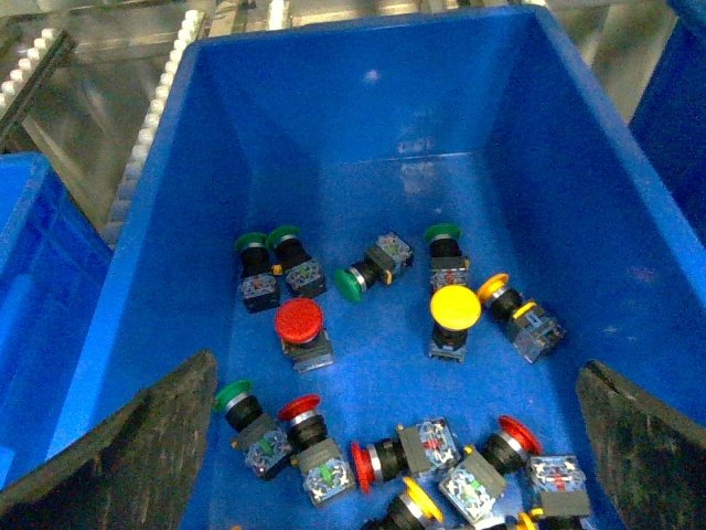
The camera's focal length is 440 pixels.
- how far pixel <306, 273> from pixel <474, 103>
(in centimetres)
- 27.3 centimetres
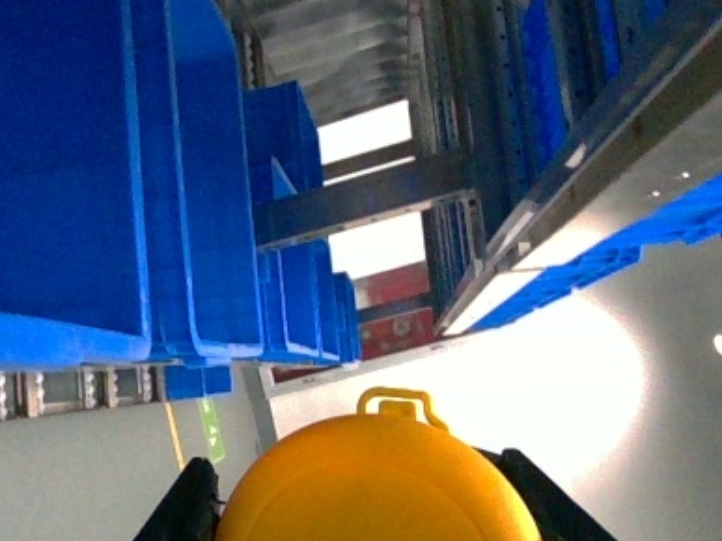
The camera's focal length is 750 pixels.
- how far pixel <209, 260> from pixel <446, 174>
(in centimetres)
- 34.6 centimetres
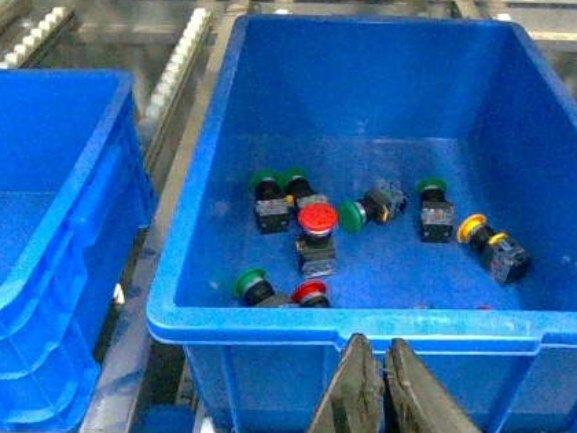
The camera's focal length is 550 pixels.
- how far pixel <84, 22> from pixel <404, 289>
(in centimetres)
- 98.4 centimetres
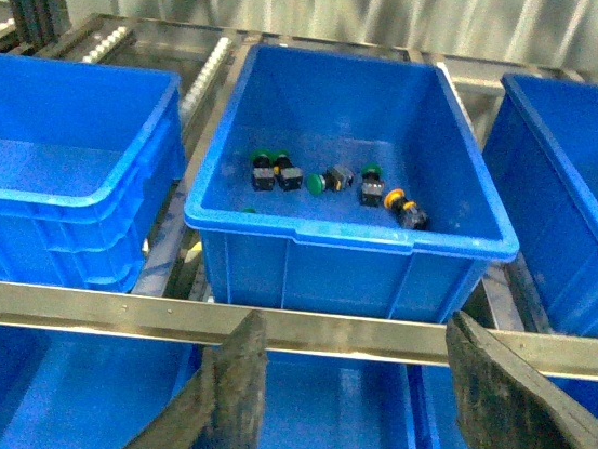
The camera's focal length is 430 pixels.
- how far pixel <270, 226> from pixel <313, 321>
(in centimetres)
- 12.3 centimetres
